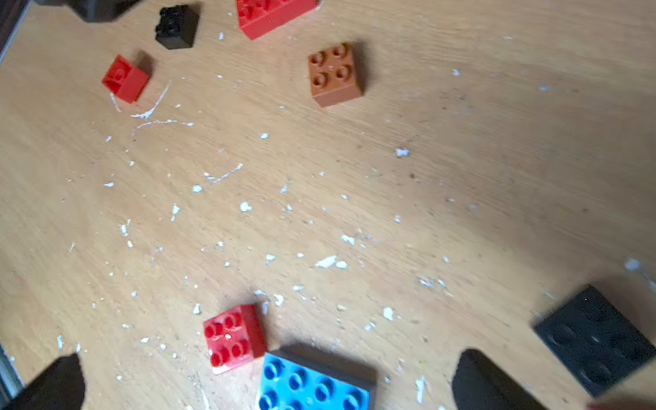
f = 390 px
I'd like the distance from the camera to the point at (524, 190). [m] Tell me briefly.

The distance between the lens and the point at (524, 190) is 0.234 metres.

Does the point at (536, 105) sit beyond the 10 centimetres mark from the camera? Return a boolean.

True

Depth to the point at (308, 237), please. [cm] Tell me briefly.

From the viewpoint of this photo, the point at (308, 237) is 26.8 centimetres away.

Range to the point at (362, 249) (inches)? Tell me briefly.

The camera sees the point at (362, 249) at a depth of 10.1 inches.

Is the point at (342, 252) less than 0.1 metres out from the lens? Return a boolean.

False

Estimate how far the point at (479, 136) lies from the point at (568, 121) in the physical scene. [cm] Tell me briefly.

The distance of the point at (568, 121) from the point at (479, 136) is about 4.2 centimetres.

